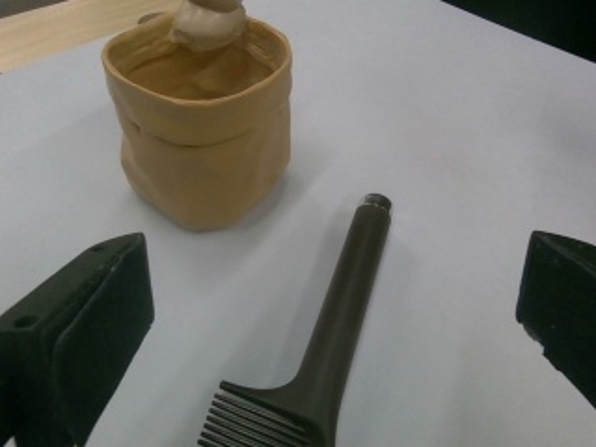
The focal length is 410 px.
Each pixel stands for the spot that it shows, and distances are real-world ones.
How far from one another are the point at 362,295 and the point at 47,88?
227 mm

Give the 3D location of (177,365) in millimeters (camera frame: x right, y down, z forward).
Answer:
(-47, 56, 158)

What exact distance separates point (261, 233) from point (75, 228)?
0.289 ft

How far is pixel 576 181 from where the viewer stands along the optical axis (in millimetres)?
280

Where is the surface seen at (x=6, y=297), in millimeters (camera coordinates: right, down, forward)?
(-119, 30, 163)

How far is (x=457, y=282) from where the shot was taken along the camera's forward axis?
208mm

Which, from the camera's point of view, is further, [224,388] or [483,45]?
[483,45]

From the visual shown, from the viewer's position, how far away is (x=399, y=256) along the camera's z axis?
0.212 metres

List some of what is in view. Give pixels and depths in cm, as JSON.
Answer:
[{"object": "comb", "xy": [321, 360], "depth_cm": 16.5}]

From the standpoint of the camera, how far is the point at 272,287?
18.7 cm

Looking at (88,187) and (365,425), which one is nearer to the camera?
(365,425)

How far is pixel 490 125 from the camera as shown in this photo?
30.4 centimetres

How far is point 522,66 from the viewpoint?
37.7 centimetres

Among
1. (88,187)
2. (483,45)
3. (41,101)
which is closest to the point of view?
(88,187)

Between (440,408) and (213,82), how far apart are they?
180mm

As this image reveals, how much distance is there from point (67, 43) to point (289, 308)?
0.285 metres

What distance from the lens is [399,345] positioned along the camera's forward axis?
7.08 inches

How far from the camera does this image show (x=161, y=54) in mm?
178
